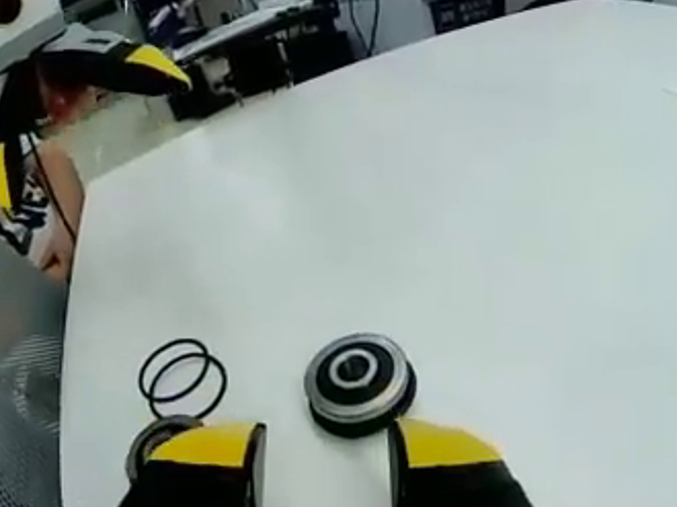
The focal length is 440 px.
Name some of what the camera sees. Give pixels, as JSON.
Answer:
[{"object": "black rubber ring", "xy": [220, 384]}, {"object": "bare wheel", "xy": [150, 440]}]

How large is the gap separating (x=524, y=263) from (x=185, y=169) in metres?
0.376

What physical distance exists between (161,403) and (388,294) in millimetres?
130

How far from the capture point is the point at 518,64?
47.0 centimetres

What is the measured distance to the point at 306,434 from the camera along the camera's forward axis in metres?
0.169

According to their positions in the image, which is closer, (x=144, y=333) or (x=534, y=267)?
(x=534, y=267)

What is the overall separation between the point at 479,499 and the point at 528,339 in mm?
124

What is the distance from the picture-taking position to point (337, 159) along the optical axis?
371mm

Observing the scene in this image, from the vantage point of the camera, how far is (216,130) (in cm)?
55.0

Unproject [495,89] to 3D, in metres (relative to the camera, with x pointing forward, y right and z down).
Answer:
(0.417, 0.169, -0.170)

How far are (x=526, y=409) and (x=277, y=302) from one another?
0.144 m

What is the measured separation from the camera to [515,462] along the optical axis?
13.5 cm

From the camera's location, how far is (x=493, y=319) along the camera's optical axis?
0.192m

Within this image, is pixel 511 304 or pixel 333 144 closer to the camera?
pixel 511 304

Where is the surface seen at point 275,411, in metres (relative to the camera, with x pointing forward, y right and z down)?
(0.182, -0.027, 0.070)

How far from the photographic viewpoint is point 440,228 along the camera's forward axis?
0.840 feet

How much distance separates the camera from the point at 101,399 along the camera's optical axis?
8.18 inches

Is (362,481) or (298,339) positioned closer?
(362,481)
